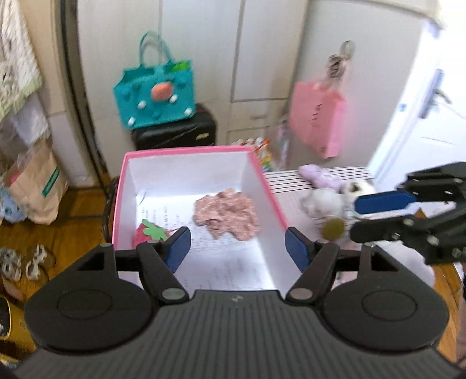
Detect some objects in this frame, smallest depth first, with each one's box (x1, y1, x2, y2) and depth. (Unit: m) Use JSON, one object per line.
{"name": "pink crumpled cloth", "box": [194, 188, 260, 241], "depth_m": 0.346}
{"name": "white box with pink rim", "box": [112, 146, 301, 296], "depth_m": 0.369}
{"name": "white plush toy", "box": [301, 188, 345, 218], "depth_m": 0.374}
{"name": "white plush toy", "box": [343, 179, 376, 208], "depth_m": 0.403}
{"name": "purple plush toy", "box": [299, 164, 343, 192], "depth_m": 0.439}
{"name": "teal felt bag", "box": [114, 31, 196, 129], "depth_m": 0.697}
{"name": "black case", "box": [132, 104, 216, 150], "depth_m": 0.865}
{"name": "pink paper bag", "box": [289, 82, 346, 159], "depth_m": 0.875}

